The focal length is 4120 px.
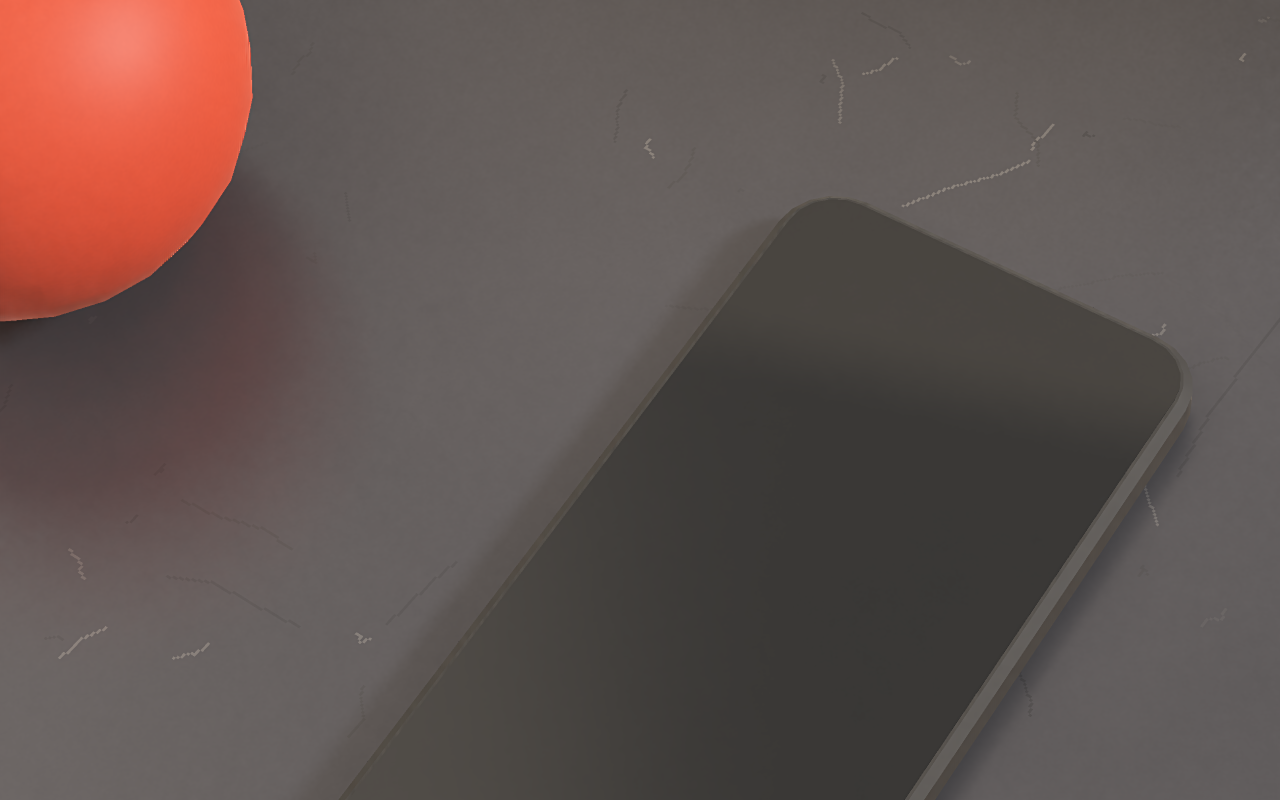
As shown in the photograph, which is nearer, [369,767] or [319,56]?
[369,767]

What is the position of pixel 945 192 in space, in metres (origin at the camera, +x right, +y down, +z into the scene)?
(0.050, -0.034, 0.675)

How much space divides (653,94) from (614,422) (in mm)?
67

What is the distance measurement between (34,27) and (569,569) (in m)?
0.115

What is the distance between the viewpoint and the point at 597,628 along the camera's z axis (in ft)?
2.033

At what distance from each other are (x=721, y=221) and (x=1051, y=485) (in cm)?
7.8

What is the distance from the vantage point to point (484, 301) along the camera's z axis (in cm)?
66.6

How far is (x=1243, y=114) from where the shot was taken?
682 mm

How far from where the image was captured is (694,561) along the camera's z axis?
0.626 meters

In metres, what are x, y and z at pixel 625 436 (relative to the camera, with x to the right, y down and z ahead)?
(-0.002, 0.006, 0.640)

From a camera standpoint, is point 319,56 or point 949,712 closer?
point 949,712

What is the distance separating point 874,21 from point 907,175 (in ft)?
0.110

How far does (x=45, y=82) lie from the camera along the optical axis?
0.615 meters

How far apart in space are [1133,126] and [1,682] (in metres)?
0.207

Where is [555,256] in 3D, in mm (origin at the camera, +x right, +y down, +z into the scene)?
(-14, -23, 671)

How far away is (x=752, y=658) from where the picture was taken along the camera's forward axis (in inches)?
24.23

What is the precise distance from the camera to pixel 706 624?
61.9cm

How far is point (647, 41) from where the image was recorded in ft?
2.286

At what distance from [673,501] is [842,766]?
0.054 meters

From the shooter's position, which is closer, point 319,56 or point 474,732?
point 474,732

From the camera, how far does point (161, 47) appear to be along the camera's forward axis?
0.625 metres
